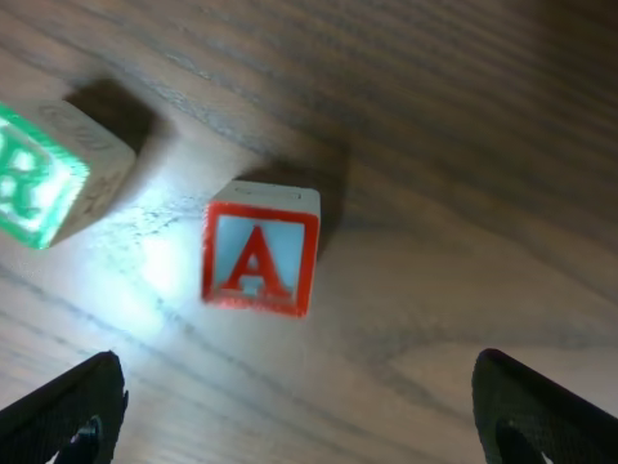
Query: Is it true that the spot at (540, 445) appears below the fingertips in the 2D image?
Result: yes
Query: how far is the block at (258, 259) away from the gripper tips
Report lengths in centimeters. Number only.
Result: 3.0
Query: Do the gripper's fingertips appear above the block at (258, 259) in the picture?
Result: no
